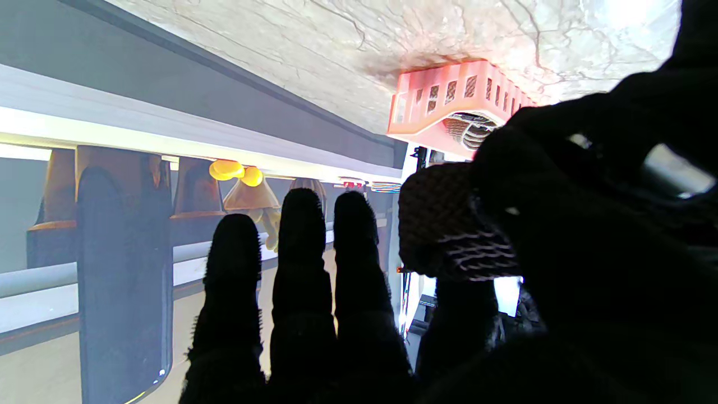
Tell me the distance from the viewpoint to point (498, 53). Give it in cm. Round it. about 29 centimeters
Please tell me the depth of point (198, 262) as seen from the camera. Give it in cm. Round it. about 38 centimeters
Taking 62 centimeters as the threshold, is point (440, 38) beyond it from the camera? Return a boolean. false
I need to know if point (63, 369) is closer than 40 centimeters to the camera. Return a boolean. true
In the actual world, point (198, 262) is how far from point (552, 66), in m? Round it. about 0.45 meters
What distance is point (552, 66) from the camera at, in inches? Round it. about 12 inches
